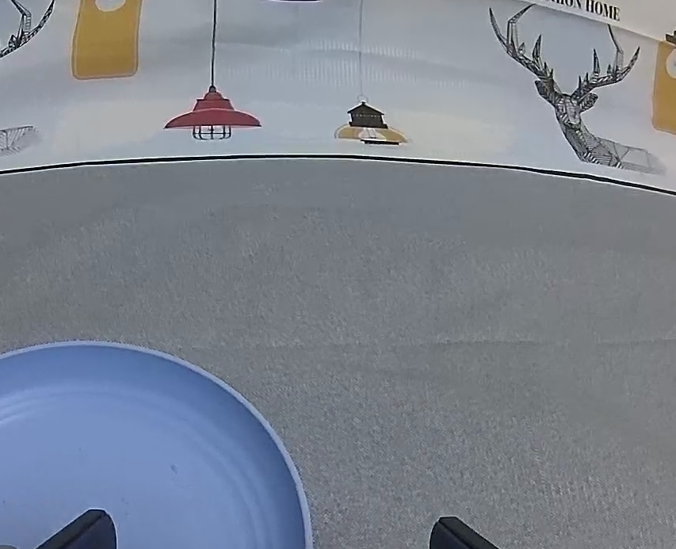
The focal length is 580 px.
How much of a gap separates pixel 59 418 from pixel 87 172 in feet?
0.814

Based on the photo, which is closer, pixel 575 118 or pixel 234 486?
pixel 234 486

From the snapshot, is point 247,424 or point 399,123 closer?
point 247,424

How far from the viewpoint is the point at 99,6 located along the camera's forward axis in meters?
0.495

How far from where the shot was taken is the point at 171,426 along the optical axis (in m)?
0.255

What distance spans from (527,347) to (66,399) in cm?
25.4

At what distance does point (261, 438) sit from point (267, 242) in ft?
0.565

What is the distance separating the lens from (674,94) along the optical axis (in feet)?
2.065

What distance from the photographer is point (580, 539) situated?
0.237 metres

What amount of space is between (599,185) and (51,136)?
0.502 metres

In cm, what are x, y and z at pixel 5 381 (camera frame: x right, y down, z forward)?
(-15.8, 4.6, 24.8)

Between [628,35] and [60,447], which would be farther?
[628,35]

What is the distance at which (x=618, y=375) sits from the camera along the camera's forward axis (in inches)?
12.94

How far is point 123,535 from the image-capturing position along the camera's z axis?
21.3cm

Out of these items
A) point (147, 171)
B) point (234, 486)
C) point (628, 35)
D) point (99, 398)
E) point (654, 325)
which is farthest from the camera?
point (628, 35)

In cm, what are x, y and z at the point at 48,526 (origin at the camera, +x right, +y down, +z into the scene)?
(-12.0, 10.2, 20.9)

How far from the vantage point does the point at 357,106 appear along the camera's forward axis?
1.810 ft

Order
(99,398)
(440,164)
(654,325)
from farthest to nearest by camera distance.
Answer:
(440,164)
(654,325)
(99,398)

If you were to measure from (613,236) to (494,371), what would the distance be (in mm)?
219

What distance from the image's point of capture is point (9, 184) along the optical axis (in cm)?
41.6

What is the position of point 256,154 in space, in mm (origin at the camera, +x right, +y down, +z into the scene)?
(-65, -100, 478)

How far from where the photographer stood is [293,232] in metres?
0.395

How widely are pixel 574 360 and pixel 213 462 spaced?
0.218m
